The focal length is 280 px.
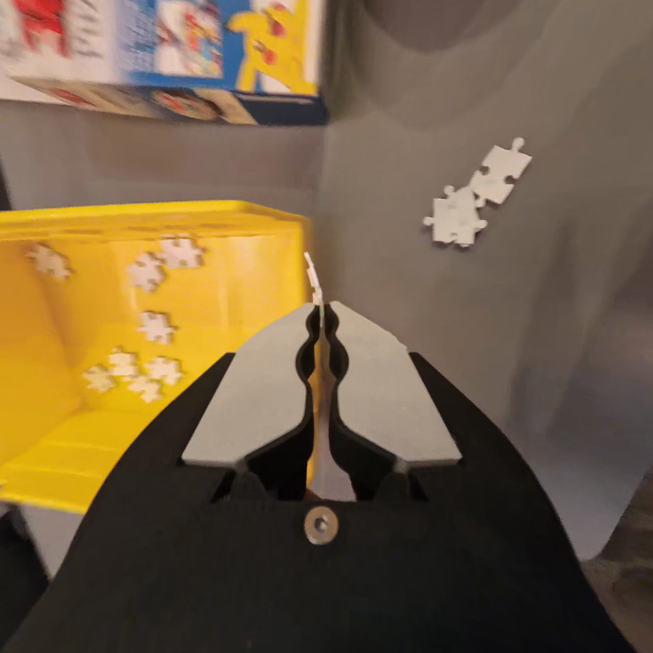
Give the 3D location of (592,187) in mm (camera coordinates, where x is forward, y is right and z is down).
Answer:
(184, 170, -89)

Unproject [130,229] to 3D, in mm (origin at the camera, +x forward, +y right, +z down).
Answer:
(177, -123, -61)

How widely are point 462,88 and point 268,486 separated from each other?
0.788ft

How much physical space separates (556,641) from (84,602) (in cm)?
6.5

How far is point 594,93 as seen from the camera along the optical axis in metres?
0.170

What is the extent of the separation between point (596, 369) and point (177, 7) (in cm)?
35.5

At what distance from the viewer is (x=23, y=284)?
10.39 inches

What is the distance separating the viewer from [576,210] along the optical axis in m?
0.189

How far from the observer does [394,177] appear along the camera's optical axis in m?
0.202

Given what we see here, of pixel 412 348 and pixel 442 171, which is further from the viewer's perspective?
pixel 412 348

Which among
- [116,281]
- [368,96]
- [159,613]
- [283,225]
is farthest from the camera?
[116,281]

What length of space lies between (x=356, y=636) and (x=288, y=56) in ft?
0.709

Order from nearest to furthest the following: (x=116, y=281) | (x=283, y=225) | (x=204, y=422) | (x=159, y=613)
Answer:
(x=159, y=613), (x=204, y=422), (x=283, y=225), (x=116, y=281)

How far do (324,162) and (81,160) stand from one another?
205 mm

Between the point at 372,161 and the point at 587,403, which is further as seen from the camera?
the point at 587,403

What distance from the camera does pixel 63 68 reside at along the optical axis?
165 mm

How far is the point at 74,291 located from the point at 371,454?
33.5 centimetres

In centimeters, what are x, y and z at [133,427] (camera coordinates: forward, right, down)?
(29.0, -19.9, 10.4)

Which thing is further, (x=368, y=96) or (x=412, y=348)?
(x=412, y=348)

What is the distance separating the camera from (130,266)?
0.252 metres

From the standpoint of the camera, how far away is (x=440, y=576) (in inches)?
1.70

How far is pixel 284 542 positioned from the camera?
0.046m

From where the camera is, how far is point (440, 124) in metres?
0.188
